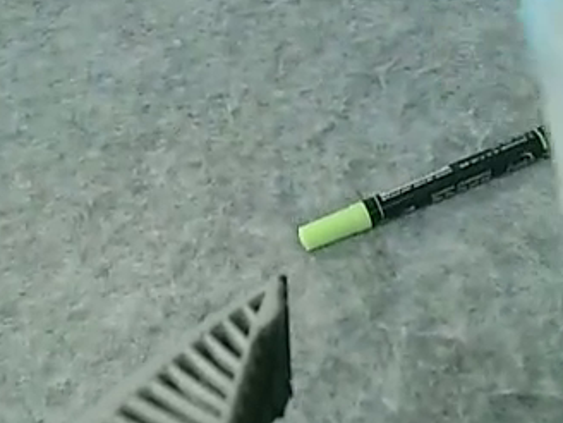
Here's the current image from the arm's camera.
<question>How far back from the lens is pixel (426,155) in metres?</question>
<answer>0.296m.</answer>
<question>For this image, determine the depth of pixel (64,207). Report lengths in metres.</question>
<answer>0.326m.</answer>
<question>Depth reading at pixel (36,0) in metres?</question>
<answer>0.426m.</answer>
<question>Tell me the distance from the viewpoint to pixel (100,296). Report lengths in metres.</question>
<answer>0.294m.</answer>
